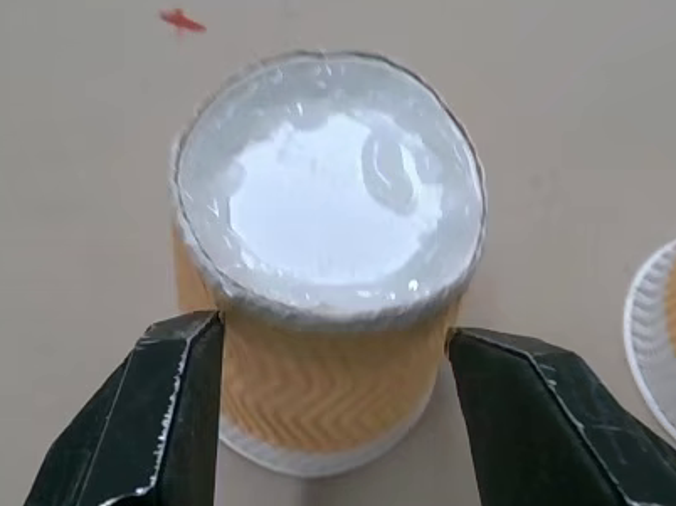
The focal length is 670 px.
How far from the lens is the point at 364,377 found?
118 mm

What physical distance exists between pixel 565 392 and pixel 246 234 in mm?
55

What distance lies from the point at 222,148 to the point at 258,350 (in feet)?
0.12

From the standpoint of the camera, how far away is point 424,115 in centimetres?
12.1

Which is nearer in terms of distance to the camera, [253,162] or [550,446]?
[550,446]

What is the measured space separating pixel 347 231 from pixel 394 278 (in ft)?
0.04

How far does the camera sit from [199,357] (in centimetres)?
8.1

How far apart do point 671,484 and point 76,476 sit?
0.06 metres

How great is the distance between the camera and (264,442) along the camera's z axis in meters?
0.14

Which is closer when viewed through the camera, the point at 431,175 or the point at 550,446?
the point at 550,446

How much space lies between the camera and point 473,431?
10.0cm

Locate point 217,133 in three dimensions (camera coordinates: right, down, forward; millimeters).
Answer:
(-21, -20, 114)

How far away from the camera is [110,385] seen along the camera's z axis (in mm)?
71

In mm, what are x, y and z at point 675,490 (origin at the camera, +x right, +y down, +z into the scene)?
(32, 23, 63)

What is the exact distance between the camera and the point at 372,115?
120mm

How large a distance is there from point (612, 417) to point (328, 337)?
47 mm

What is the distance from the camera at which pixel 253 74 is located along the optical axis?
119 millimetres

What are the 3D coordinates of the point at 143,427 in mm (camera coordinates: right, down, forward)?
(-19, 17, 64)

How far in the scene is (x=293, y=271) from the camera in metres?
0.10

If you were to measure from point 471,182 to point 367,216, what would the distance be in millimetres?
20
